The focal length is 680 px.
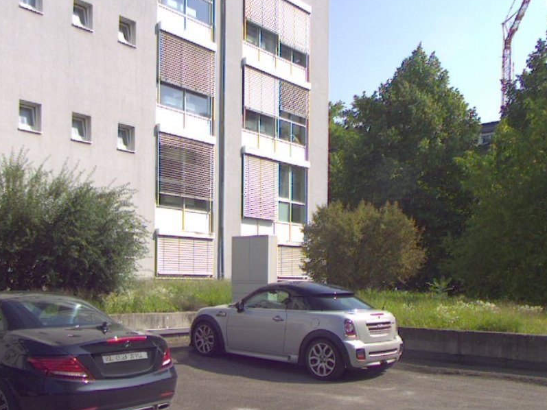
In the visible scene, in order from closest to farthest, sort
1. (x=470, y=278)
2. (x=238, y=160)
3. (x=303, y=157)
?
(x=470, y=278) → (x=238, y=160) → (x=303, y=157)

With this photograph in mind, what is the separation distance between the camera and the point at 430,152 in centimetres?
3472

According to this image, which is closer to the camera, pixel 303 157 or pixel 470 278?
pixel 470 278

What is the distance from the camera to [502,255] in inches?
799

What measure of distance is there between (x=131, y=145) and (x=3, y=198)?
875 centimetres

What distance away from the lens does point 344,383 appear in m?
9.49

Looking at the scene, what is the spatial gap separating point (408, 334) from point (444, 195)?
25.8 meters

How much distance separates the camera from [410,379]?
9.99m

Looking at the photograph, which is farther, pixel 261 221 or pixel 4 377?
pixel 261 221

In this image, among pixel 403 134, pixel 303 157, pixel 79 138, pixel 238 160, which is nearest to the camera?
pixel 79 138

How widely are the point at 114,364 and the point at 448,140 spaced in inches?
1287

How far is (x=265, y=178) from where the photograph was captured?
2547 centimetres

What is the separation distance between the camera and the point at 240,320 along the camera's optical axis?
36.5ft

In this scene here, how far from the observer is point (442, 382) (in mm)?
9727

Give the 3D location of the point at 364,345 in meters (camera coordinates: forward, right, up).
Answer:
(9.95, 1.29, -1.96)

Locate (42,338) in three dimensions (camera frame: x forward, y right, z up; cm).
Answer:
(537, -190, -105)

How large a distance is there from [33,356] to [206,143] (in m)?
17.8

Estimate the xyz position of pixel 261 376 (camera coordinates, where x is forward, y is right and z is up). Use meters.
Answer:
(9.88, -0.18, -2.42)

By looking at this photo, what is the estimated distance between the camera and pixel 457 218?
118 feet

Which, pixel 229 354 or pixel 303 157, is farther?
pixel 303 157

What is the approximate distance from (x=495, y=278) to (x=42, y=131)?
42.3 feet

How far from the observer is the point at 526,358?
35.1 ft

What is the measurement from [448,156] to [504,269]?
17564 millimetres
